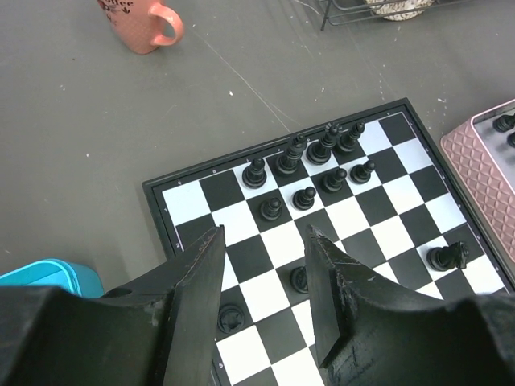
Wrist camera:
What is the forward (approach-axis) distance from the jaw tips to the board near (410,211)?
The axial distance from the jaws to the board near (410,211) is 11.7 cm.

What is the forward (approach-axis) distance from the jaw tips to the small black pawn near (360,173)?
The axial distance from the jaws to the small black pawn near (360,173) is 14.1 cm.

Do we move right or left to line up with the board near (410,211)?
In this image, the board near (410,211) sits on the gripper's right.

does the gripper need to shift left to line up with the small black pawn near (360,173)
No.

